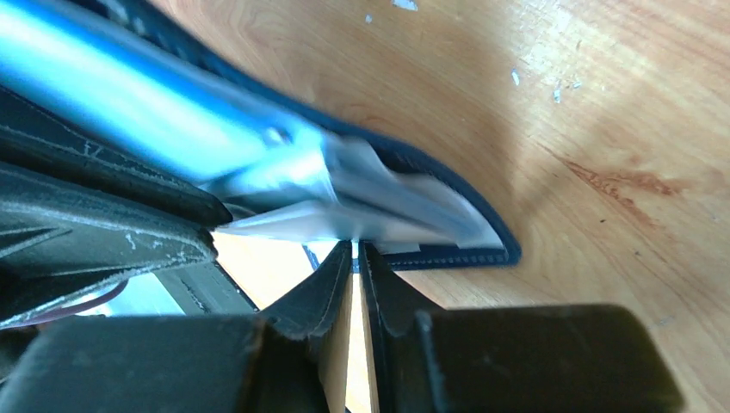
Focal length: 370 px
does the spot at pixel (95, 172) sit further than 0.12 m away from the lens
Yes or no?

No.

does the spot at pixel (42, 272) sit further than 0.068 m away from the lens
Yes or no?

Yes.

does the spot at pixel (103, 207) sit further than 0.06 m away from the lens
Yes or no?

Yes.

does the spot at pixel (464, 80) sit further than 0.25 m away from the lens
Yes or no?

No.

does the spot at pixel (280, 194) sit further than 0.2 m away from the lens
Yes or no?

No.

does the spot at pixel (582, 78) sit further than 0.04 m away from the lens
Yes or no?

Yes.

